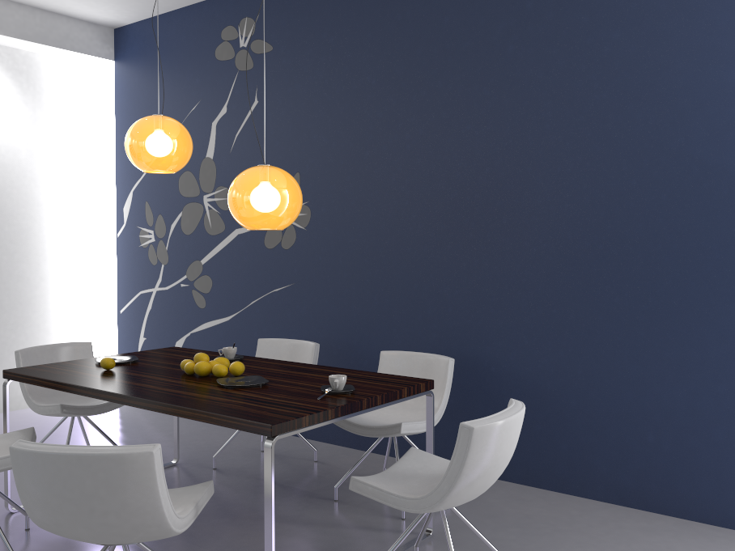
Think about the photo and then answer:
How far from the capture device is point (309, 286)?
536 cm

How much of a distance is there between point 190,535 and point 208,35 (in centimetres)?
406

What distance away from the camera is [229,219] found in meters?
5.88

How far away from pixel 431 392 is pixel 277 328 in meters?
2.27

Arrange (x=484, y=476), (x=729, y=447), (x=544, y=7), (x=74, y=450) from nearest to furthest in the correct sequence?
(x=74, y=450) < (x=484, y=476) < (x=729, y=447) < (x=544, y=7)

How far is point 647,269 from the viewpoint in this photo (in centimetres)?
385

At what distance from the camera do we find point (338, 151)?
16.9 feet

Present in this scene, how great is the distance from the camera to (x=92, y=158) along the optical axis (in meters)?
6.96

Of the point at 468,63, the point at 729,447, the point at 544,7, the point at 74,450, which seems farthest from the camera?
the point at 468,63

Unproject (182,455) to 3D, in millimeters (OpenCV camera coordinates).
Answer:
(-1284, 1248, 5031)

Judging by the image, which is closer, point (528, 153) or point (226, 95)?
point (528, 153)

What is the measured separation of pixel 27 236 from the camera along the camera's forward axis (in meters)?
6.49

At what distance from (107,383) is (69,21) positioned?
425cm

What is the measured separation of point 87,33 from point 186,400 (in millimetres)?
4740

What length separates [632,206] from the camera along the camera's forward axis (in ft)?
12.7

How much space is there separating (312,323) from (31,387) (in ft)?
6.26

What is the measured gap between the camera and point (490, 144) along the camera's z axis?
14.4ft

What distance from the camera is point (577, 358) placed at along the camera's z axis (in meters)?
4.11

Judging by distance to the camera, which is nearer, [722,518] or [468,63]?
[722,518]

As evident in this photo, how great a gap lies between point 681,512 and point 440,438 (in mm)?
1508

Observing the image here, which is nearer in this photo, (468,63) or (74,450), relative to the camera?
(74,450)

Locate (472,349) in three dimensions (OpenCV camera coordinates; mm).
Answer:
(663, 465, 4530)

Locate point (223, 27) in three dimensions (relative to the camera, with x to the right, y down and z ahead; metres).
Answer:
(-1.17, -2.02, 5.84)
